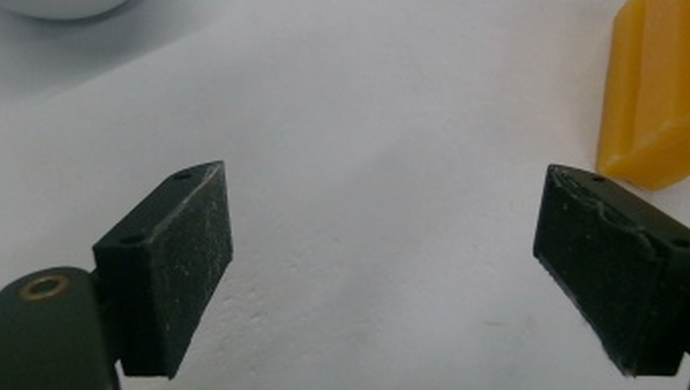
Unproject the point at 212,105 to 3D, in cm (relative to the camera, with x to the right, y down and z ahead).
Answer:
(-5.7, -3.8, 19.0)

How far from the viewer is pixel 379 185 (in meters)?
0.182

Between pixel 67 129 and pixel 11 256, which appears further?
pixel 67 129

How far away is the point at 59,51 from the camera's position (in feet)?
0.638

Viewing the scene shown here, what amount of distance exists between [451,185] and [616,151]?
2.85 inches

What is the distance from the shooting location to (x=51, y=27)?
19.9 cm

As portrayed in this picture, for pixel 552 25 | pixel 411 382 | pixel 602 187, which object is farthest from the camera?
pixel 552 25

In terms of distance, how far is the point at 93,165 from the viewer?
0.571 ft

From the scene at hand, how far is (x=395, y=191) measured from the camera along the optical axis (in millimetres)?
182

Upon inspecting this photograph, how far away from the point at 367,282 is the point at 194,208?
0.091 metres

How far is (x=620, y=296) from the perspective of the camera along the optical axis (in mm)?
78

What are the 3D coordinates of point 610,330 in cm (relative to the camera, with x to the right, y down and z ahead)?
(5.0, 2.6, 8.0)

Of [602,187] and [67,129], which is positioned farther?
[67,129]

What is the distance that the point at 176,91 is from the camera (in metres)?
0.191

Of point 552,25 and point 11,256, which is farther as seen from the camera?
point 552,25

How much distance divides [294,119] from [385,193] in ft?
0.168

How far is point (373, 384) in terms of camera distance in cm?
15.1

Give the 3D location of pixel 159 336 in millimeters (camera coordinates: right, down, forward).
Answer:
(-32, 24, 75)

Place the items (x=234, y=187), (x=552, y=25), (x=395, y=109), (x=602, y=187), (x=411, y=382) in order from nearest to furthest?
(x=602, y=187)
(x=411, y=382)
(x=234, y=187)
(x=395, y=109)
(x=552, y=25)

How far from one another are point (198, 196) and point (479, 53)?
0.174m

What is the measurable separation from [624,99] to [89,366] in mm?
219

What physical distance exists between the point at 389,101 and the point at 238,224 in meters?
0.087

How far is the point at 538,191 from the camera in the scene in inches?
7.41
